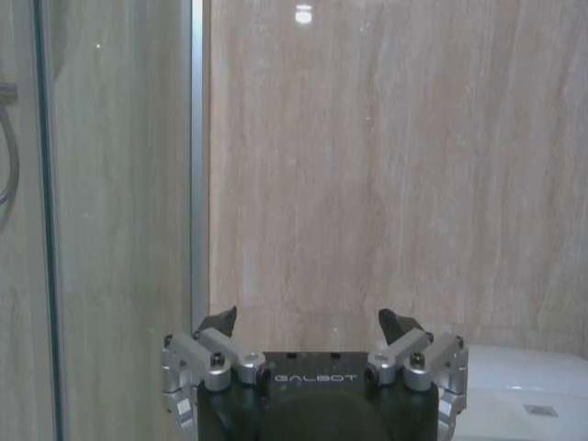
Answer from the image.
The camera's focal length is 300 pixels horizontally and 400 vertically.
Q1. Tell me how far it is between the spot at pixel (418, 60) and the spot at pixel (252, 423). Use cm. Round it.
A1. Approximately 68 cm.

Q2. Which one is less deep in the scene, the spot at pixel (479, 252) or the spot at pixel (252, 423)?
A2. The spot at pixel (252, 423).

Q3. depth of the spot at pixel (5, 390)
Use cm. Round it.
A3. Approximately 71 cm.

Q4. Looking at this photo, what's the depth of the spot at pixel (418, 60) (cm)? Round it.
A4. Approximately 64 cm.

Q5. If you measured straight from the spot at pixel (312, 169) to the spot at pixel (493, 124) with a ruler, what would you get (cm)? Round it.
A5. Approximately 40 cm.

